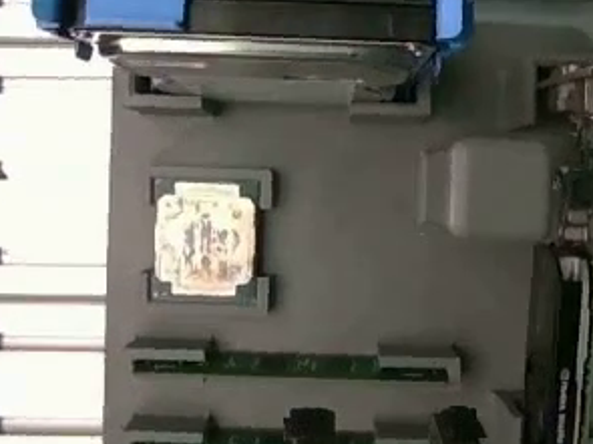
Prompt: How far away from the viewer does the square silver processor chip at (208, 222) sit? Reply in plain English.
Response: It's about 34.4cm away.

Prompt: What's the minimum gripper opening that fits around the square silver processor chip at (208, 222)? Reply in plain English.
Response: Something like 4.4cm.

